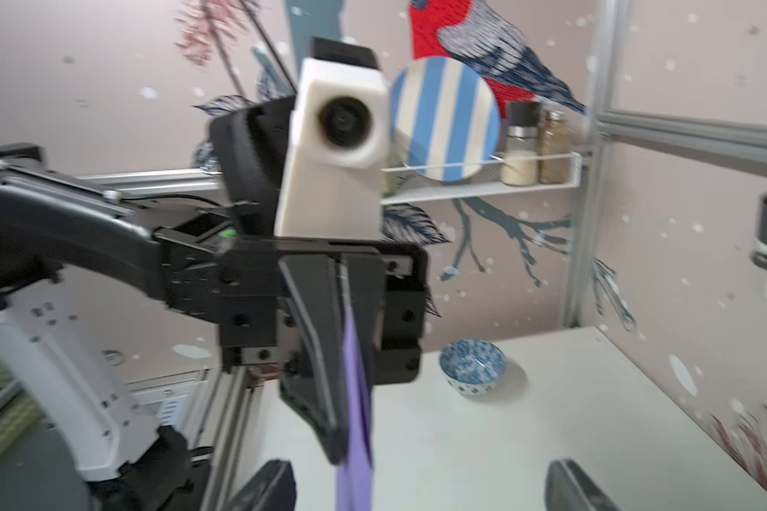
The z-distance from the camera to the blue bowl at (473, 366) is 28 in.
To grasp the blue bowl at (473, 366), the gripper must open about 4 in.
